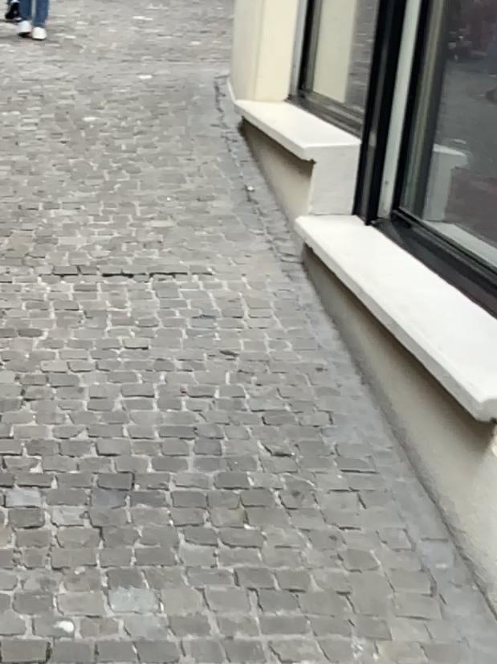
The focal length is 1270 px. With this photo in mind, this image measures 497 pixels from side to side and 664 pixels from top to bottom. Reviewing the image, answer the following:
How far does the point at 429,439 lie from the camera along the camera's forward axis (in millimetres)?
3513

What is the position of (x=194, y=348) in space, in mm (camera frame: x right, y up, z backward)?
(-180, -57, -4238)

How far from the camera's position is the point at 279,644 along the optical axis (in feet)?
8.63

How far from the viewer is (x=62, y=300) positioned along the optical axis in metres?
4.60

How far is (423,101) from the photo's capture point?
490cm

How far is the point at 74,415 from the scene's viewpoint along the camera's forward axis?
3669mm

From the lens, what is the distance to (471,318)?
3579mm

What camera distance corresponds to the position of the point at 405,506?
3346mm

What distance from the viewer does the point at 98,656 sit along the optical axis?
252cm

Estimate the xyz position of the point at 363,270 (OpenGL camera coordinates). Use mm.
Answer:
(376, 201, -4283)

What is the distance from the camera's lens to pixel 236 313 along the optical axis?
461 centimetres
